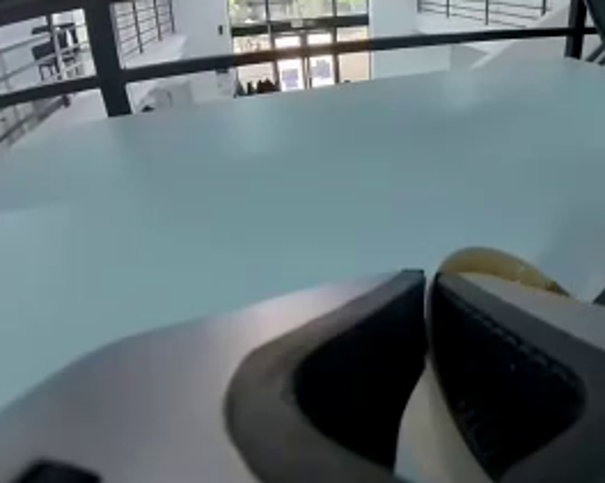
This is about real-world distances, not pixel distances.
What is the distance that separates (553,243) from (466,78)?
1.424 ft

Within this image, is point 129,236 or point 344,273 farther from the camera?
point 129,236

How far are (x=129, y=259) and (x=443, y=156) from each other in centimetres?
30.1

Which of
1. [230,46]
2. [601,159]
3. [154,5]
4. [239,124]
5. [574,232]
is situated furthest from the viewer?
[230,46]

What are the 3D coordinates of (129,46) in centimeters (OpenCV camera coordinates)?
(-255.9, -240.7, 435.1)

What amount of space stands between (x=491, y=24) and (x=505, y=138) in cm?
567.5

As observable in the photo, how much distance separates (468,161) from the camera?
315 millimetres

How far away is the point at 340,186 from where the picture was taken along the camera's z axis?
0.324 metres

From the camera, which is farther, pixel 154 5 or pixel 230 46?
pixel 230 46

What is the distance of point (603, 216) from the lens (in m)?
0.214

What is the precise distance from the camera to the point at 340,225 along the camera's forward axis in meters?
0.283

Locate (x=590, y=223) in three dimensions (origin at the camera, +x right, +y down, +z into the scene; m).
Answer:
(0.217, 0.002, 0.213)

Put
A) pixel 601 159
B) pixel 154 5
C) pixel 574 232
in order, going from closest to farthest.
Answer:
pixel 574 232 → pixel 601 159 → pixel 154 5

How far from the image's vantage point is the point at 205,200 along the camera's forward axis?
341 mm

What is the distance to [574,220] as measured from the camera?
0.221 meters

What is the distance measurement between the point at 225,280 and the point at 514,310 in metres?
0.211

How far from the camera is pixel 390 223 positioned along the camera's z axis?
273 mm

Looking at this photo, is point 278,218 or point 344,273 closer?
point 344,273

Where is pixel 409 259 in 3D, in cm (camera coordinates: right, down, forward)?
(7.2, 1.5, 24.1)

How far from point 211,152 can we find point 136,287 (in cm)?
20.1

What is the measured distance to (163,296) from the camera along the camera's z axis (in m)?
0.259

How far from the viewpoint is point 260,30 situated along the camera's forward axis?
223.89 inches

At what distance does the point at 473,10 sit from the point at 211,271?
20.517ft
